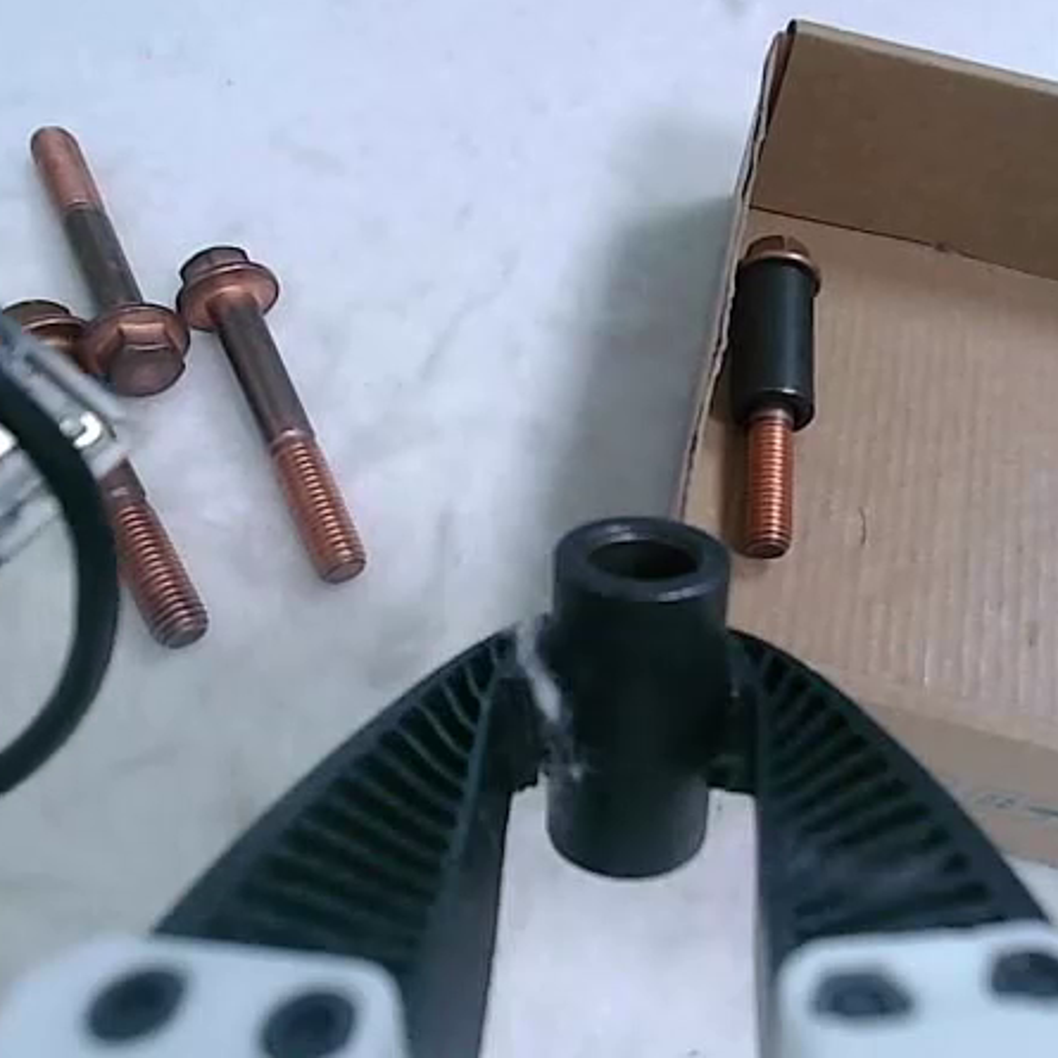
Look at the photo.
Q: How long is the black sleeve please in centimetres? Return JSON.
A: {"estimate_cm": 4.1}
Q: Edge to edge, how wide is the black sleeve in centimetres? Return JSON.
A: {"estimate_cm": 2.2}
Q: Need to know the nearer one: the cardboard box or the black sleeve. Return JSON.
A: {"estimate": "black sleeve"}
